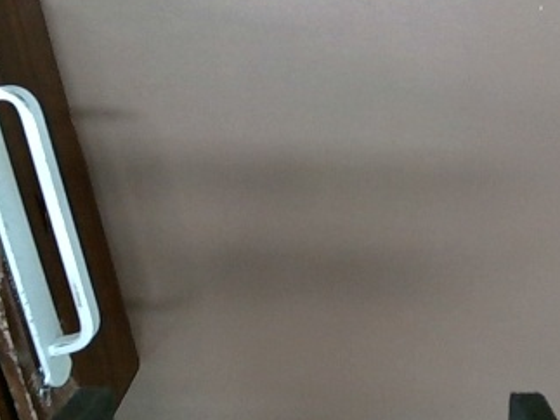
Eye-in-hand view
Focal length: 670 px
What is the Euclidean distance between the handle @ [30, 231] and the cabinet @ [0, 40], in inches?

5.1 inches

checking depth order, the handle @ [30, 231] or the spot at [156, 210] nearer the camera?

the handle @ [30, 231]

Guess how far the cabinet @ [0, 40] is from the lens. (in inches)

18.3 inches

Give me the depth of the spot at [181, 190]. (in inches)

23.1 inches

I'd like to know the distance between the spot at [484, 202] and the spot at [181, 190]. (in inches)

10.3 inches

